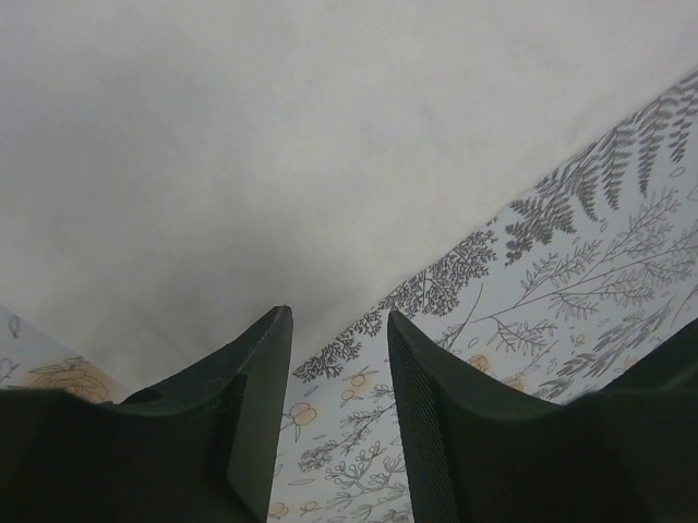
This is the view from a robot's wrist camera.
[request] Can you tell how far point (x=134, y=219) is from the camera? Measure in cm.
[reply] 13.6cm
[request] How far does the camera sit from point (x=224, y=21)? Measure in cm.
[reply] 12.0cm
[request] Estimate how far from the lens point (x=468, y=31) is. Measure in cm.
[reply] 14.4cm
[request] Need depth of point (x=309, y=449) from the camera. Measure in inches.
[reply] 8.4in
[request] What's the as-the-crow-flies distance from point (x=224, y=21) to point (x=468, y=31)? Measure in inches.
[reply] 3.2in
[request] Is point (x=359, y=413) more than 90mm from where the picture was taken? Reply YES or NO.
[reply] YES
